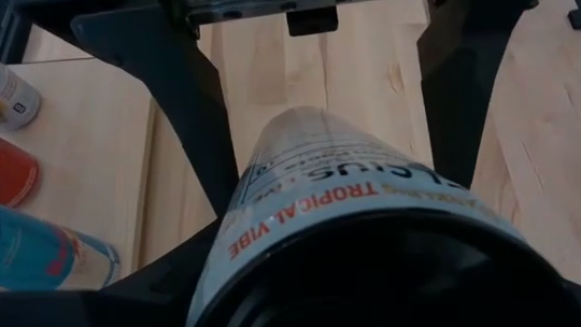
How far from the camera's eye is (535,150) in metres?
0.365

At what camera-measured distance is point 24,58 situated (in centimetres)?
46.6

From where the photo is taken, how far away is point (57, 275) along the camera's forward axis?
232 mm

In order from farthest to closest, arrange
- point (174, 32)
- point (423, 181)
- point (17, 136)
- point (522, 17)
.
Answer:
point (522, 17)
point (17, 136)
point (174, 32)
point (423, 181)

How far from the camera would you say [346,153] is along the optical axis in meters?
0.074

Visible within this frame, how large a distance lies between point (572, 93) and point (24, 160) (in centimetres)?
58.0

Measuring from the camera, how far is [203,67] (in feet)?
0.416

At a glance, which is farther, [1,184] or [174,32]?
[1,184]

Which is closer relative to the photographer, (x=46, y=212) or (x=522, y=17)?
(x=46, y=212)

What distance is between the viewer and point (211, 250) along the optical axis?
0.073m

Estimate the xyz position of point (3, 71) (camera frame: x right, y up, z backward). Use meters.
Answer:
(-0.267, 0.086, -0.338)

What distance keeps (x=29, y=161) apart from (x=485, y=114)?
38.1 centimetres

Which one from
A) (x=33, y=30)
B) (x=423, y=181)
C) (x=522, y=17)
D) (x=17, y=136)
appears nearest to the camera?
(x=423, y=181)

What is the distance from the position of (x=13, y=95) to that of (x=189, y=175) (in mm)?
180

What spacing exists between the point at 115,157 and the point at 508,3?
0.348 m

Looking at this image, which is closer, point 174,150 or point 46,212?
point 46,212

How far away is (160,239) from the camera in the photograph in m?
0.358

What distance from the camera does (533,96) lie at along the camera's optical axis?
15.40 inches

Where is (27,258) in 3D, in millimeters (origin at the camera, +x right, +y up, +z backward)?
(-153, -56, -206)

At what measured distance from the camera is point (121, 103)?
0.377 m

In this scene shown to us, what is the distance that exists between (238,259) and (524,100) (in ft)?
1.463

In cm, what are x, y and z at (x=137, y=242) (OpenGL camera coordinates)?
(-14.0, -7.3, -32.2)

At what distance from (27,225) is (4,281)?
0.106 feet
